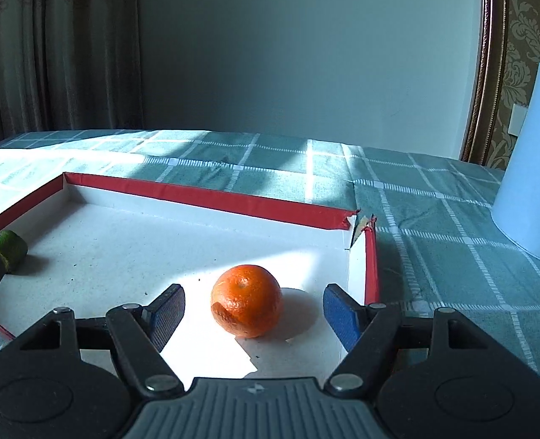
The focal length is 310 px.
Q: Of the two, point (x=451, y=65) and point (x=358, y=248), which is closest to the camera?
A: Point (x=358, y=248).
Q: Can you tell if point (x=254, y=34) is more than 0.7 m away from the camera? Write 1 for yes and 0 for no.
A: 1
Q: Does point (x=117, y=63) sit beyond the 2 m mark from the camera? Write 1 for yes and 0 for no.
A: 0
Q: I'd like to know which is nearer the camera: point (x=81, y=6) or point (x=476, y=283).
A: Point (x=476, y=283).
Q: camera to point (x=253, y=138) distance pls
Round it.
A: Approximately 0.51 m.
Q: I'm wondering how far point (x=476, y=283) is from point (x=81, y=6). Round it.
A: Approximately 1.31 m.
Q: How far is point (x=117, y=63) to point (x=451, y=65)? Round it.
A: Approximately 1.19 m.
